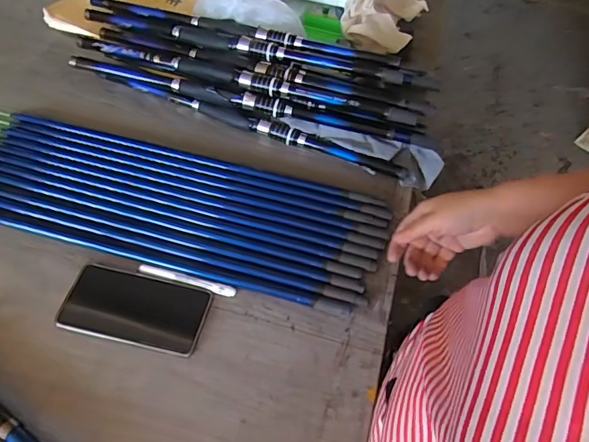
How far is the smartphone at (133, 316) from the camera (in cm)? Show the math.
Opposite edges: (67, 294), (203, 325)
Real span across the view: about 16.3 cm
Span in pixels = sqrt((203 - 67)^2 + (325 - 294)^2) = 139 px
Focal length: about 440 px
Distance from the camera = focal length * real span / span in pixels = 440 * 16.3 / 139 = 51.6 cm
